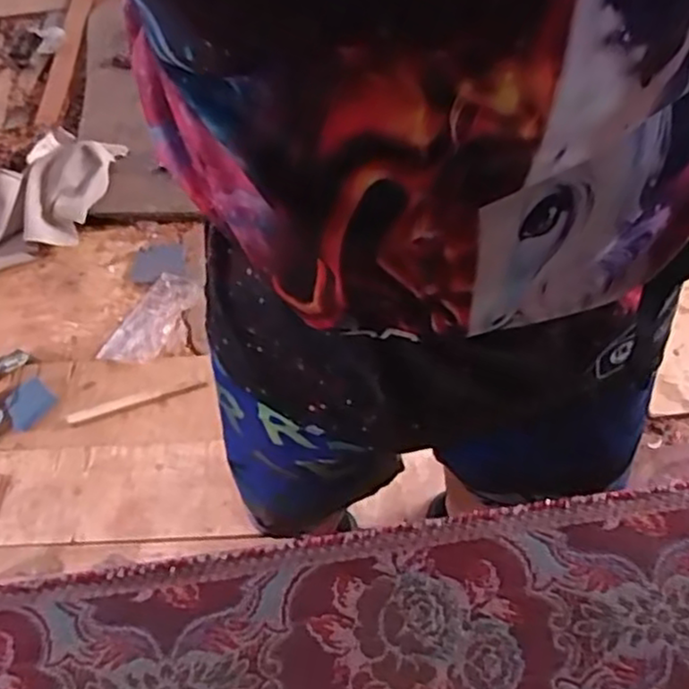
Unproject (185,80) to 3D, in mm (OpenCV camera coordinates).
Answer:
(-66, -110, 294)

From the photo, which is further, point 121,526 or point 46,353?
point 46,353

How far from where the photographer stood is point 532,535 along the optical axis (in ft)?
1.148

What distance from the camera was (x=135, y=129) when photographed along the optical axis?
166.4cm

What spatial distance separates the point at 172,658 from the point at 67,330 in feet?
3.996

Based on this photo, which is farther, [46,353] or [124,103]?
[124,103]

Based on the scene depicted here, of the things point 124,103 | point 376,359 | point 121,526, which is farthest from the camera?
point 124,103

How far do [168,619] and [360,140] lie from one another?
23.8 cm

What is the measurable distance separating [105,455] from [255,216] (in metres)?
1.062

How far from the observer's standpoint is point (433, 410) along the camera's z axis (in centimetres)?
47.4

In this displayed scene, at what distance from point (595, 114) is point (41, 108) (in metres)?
1.806

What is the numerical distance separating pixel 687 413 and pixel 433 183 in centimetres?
119.8

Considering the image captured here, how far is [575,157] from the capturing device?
24.6 centimetres

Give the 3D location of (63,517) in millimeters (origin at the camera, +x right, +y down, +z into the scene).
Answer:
(-491, 303, 1230)

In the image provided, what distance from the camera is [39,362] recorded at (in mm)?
1380

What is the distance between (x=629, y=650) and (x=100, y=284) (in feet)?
4.465

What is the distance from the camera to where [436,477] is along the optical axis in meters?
1.242

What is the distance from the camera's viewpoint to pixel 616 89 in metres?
0.220

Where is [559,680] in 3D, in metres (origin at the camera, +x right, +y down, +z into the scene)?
(0.097, 0.151, 0.316)

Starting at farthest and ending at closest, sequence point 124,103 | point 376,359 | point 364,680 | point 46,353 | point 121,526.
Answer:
point 124,103, point 46,353, point 121,526, point 376,359, point 364,680

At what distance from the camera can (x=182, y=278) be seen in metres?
1.469

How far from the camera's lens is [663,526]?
13.73 inches

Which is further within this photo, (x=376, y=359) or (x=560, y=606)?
(x=376, y=359)
